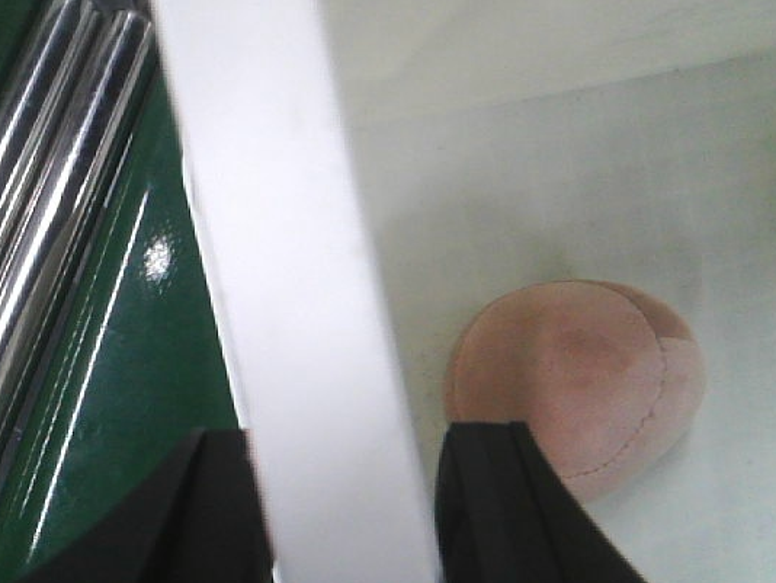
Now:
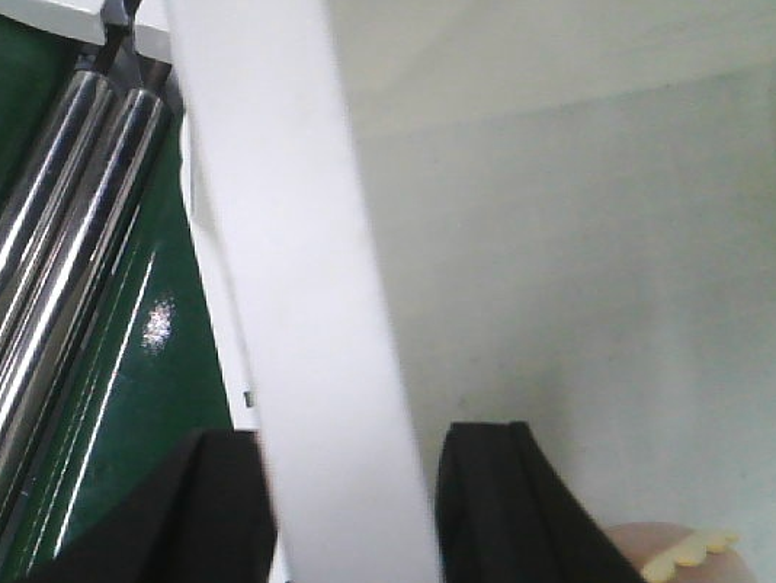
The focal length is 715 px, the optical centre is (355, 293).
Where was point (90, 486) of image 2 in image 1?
[78, 448]
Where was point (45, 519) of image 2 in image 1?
[32, 480]
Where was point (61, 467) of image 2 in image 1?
[48, 425]
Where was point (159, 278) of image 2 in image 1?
[151, 223]
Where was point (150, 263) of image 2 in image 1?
[141, 208]
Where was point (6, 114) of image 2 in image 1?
out of view
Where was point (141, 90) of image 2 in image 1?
[130, 12]
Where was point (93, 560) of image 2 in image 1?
on the gripper
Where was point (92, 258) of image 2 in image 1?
[77, 200]
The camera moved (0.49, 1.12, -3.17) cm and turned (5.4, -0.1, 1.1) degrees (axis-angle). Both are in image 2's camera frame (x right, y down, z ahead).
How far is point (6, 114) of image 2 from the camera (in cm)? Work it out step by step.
Same point in image 1: out of view, so can't triangulate
Estimated depth ≈ 49.2 cm
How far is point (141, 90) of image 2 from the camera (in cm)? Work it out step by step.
Same point in image 1: (130, 12)
Lens distortion: small
Corrected for the turn = (130, 12) rotated by (-5.4, 0.1, -1.1) degrees = (134, 92)
Shift in x = 134 − 141 = -7 px, too small to triangulate
Estimated depth ≈ 52.2 cm
